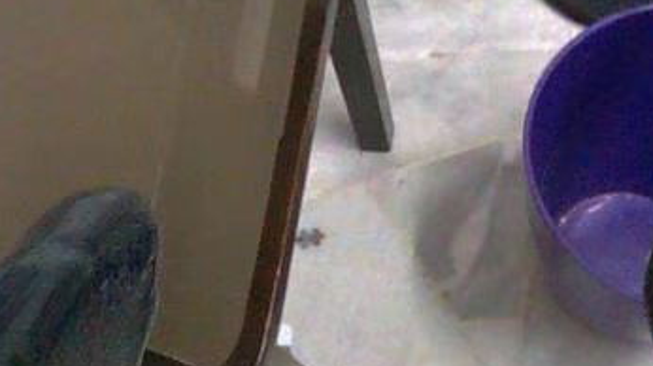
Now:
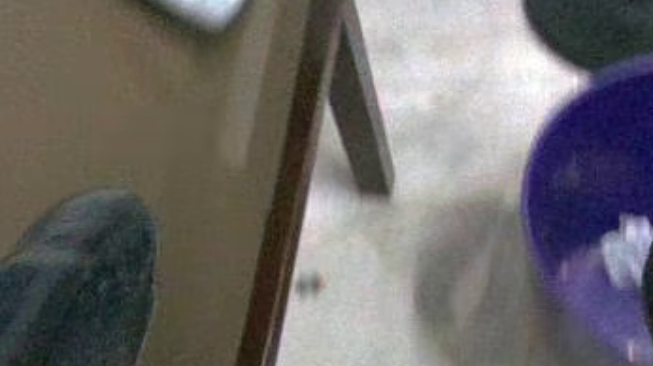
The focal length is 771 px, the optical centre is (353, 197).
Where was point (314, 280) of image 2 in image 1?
[315, 234]
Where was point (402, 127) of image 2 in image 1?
[402, 81]
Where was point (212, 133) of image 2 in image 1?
[224, 53]
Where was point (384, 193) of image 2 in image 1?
[384, 147]
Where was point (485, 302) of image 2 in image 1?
[486, 252]
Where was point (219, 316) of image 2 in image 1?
[234, 234]
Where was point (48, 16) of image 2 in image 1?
out of view
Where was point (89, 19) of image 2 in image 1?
out of view
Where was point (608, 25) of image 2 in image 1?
out of view
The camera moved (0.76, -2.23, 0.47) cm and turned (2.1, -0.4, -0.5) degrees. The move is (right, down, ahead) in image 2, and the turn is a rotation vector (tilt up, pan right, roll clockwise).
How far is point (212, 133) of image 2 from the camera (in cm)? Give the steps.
In image 1: (224, 53)
Lens distortion: small
Corrected for the turn = (224, 53) rotated by (-2.1, 0.4, 0.5) degrees = (231, 81)
Disparity in y = 81 - 133 = -52 px
Pixels from centre = 81 - 197 = -116 px
Depth = (focal length * move down - pixels from centre * move ahead) / disparity = (771 * (-2.23) - (-116) * 0.47) / (-52) = (-1719.33 - (-54.52)) / (-52) = -1664.81 / (-52) = 32.0 cm
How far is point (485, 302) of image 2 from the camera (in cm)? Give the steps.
In image 1: (486, 252)
Lens distortion: small
Corrected for the turn = (486, 252) rotated by (-2.1, 0.4, 0.5) degrees = (491, 282)
Disparity in y = 282 - 302 = -20 px
Pixels from centre = 282 - 197 = 85 px
Depth = (focal length * move down - pixels from centre * move ahead) / disparity = (771 * (-2.23) - 85 * 0.47) / (-20) = (-1719.33 - 39.95) / (-20) = -1759.28 / (-20) = 88.0 cm
